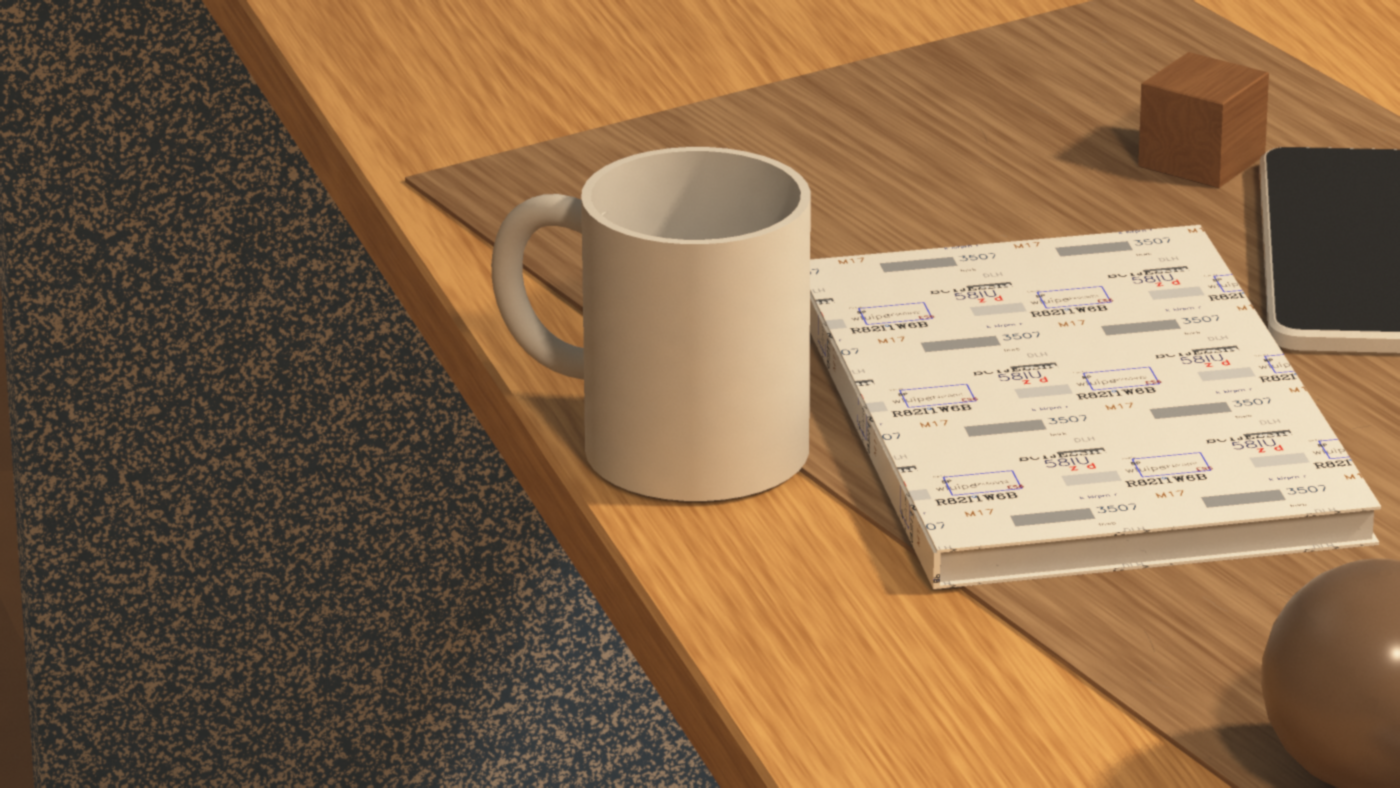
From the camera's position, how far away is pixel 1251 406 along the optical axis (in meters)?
1.78

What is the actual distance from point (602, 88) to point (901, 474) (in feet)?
1.12

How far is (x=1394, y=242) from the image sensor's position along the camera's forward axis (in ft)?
6.24

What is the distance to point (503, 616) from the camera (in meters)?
2.81

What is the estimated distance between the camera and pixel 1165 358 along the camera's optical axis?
71.40 inches

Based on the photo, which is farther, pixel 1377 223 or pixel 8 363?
pixel 8 363

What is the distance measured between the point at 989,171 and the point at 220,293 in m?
0.78

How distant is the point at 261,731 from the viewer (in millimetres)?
2789

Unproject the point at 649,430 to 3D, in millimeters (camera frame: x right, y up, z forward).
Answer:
(-16, -11, 1749)

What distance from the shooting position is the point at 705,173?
1.78 metres

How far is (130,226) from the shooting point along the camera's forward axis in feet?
8.68

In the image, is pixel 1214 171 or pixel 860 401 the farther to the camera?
pixel 1214 171

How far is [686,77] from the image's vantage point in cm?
205.1

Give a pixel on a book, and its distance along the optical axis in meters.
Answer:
(1080,408), 1.783 meters

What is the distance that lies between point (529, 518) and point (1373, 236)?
0.94 m

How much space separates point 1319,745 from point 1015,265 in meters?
0.34

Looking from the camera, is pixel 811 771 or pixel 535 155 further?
pixel 535 155

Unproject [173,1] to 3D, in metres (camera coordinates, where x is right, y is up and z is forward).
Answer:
(-0.243, 0.181, 2.602)

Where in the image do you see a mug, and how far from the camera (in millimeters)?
[681, 318], 1728 millimeters
